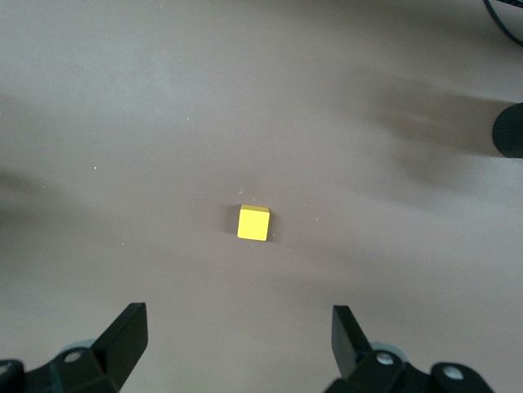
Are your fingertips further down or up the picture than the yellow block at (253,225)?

In the picture, the fingertips appear further down.

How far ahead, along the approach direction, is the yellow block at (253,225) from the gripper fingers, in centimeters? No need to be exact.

Something like 37 cm.

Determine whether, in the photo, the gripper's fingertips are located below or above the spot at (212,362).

The gripper's fingertips appear above the spot at (212,362) in the photo.

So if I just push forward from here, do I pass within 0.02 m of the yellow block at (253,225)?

No.

